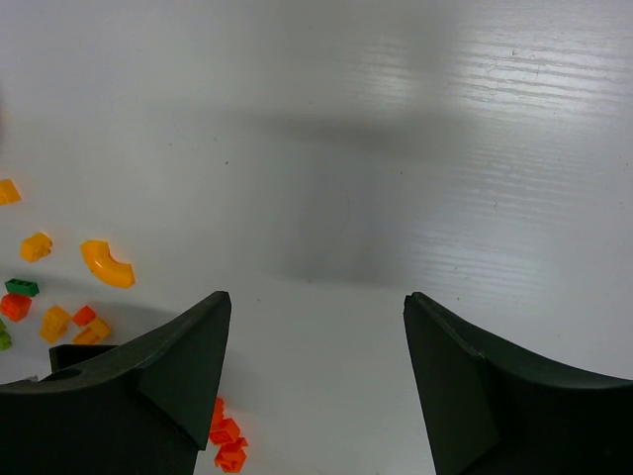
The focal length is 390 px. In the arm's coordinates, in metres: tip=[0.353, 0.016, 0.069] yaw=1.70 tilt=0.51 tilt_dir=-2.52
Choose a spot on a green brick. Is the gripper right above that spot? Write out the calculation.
Green brick: pixel (20, 287)
Going straight down, the gripper lands at: (355, 221)
Gap right in the picture ≈ -0.269 m
Gap up in the picture ≈ -0.076 m
Picture right, in the arm's axes = (cos(yaw), sin(yaw)) = (cos(1.70), sin(1.70)) = (-0.129, 0.992)
Picture up, in the arm's axes = (-sin(yaw), cos(yaw)) = (-0.992, -0.129)
Move = gap right · picture right + gap up · picture up = -0.269 · (-0.129, 0.992) + (-0.076) · (-0.992, -0.129) = (0.110, -0.257) m
Target = tip + move = (0.353, 0.016) + (0.110, -0.257) = (0.463, -0.241) m
Length of the move = √(0.110² + (-0.257)²) = 0.280 m
Lined up (within 0.02 m)? 0.280 ≥ 0.02, so no
